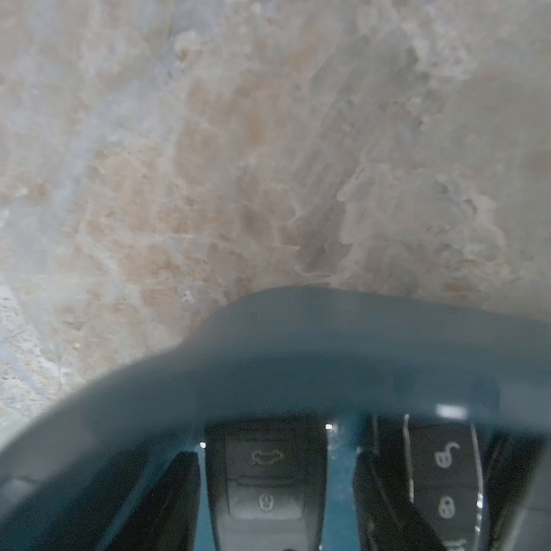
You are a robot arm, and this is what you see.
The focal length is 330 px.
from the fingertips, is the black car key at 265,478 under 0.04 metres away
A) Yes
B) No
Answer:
A
